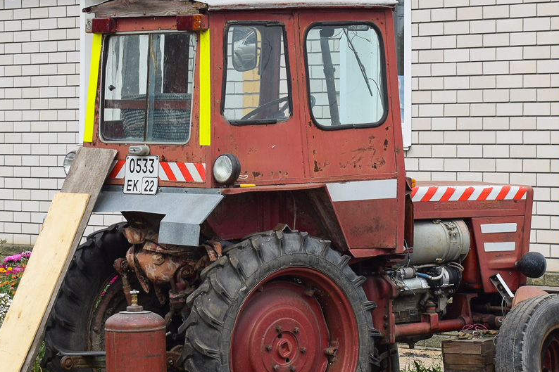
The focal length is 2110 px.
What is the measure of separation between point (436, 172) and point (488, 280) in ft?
16.5

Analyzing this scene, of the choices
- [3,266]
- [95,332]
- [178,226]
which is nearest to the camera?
[178,226]

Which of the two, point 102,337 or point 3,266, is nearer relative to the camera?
point 102,337

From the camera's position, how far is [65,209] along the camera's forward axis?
12279 mm

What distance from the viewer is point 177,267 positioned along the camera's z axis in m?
12.1

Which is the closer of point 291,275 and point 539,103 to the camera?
point 291,275

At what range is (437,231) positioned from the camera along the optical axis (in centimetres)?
1407

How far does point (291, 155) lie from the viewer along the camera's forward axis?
477 inches

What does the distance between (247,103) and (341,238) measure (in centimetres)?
120

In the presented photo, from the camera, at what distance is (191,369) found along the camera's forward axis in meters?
11.0

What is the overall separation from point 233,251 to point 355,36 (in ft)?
6.99

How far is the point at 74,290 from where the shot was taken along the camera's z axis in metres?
13.0

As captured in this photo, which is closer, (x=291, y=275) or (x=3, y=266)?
(x=291, y=275)

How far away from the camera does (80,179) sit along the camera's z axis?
12470mm

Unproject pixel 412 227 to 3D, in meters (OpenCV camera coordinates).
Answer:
(0.85, 0.27, 13.49)

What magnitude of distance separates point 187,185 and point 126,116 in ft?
3.13

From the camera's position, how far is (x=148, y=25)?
12.3 meters

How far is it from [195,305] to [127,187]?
1.46 m

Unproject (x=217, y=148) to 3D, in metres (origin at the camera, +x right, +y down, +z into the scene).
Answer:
(-0.34, -0.21, 11.60)

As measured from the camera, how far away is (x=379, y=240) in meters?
12.9

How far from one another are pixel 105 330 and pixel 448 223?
3.67 meters

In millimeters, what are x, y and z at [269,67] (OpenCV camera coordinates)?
(-54, -679, 12036)

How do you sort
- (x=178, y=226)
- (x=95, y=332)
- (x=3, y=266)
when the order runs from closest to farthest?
(x=178, y=226), (x=95, y=332), (x=3, y=266)
